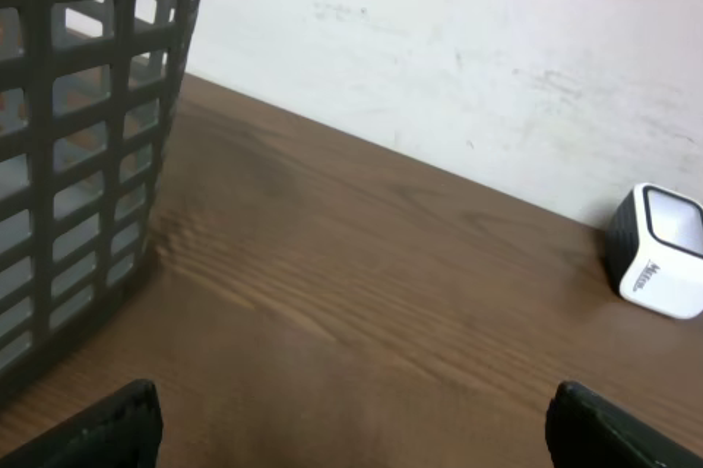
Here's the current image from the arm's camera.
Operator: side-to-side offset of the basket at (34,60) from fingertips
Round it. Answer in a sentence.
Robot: The arm's lateral step to align the jaws with the basket is 4 inches to the left.
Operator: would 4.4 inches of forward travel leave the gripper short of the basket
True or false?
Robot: false
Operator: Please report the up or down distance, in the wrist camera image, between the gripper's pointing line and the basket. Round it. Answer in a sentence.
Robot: In the wrist view, the vertical jog that puts the tool tip in line with the basket is 2 inches up.
